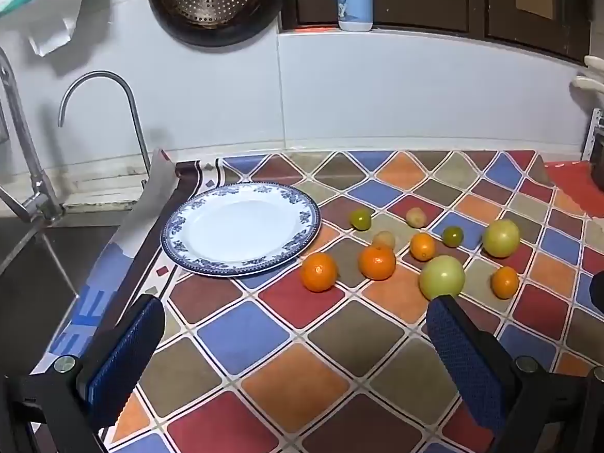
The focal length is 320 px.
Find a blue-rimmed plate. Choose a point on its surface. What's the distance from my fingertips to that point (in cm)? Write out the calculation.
Where the fingertips would meet: at (294, 289), depth: about 13.1 cm
Blue-rimmed plate: at (196, 218), depth: about 44.9 cm
Forward = object depth - fingertip depth = 44.9 - 13.1 = 31.8 cm
Right of the fingertips: about -14.4 cm
Down from the fingertips: about -1.8 cm
Total distance = sqrt(forward^2 + right^2 + down^2) = sqrt(31.8^2 + (-14.4)^2 + (-1.8)^2) = 35.0 cm
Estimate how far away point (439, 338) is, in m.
0.09
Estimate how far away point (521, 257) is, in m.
0.33
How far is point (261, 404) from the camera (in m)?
0.22
